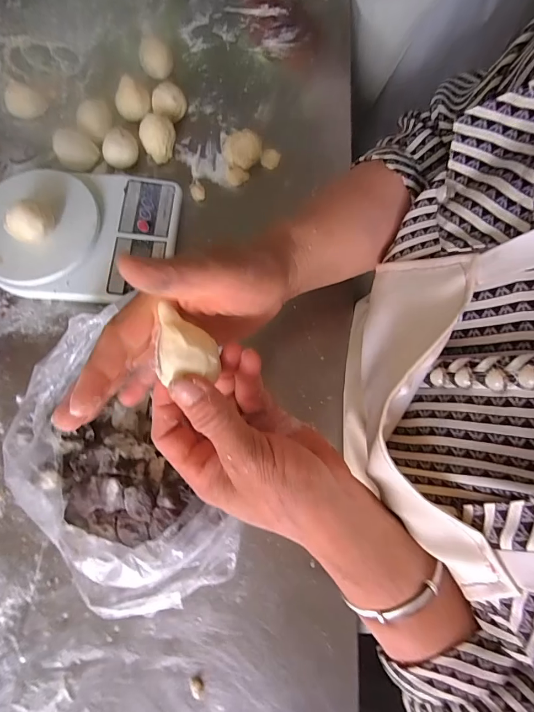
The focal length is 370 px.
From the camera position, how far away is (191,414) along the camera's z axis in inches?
8.57

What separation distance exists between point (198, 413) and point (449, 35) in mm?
628

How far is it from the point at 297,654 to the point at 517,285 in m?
0.336

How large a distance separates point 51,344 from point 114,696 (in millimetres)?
328

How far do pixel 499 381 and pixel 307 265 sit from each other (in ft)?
0.458

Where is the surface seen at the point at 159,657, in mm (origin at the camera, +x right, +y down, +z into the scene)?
(-96, 262, 323)

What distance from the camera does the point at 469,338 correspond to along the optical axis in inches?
8.92

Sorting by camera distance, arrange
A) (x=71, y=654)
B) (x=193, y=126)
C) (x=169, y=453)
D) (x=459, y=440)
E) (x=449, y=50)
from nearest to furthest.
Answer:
1. (x=459, y=440)
2. (x=169, y=453)
3. (x=71, y=654)
4. (x=193, y=126)
5. (x=449, y=50)

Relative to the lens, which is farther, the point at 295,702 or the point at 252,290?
the point at 295,702

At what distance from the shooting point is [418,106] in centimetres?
61.1

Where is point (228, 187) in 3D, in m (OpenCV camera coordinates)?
(-0.050, -0.205, 0.449)

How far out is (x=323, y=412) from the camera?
0.381 m

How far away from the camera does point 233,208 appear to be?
447mm

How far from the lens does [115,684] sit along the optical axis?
1.030 feet

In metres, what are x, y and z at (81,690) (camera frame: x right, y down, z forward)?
(-0.159, 0.284, 0.312)

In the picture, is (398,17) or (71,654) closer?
(71,654)

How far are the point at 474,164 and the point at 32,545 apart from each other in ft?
1.523

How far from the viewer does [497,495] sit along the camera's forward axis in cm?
18.4

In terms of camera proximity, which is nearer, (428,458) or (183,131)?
(428,458)

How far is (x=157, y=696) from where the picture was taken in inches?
12.36

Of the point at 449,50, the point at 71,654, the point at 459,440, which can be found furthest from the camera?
the point at 449,50

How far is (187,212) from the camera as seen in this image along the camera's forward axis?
0.437 m

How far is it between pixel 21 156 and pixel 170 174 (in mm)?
191
